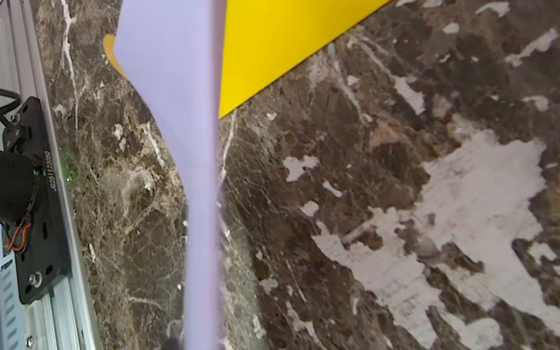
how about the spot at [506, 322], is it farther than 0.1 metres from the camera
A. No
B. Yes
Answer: B
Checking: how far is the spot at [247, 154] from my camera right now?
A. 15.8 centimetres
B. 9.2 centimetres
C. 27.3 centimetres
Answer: C
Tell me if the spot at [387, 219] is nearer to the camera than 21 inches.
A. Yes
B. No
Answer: A
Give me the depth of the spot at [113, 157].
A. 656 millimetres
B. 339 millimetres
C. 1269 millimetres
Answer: B
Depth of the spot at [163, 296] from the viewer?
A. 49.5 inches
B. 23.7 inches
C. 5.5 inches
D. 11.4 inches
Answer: D
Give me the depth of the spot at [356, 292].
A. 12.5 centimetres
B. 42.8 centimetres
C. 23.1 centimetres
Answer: C
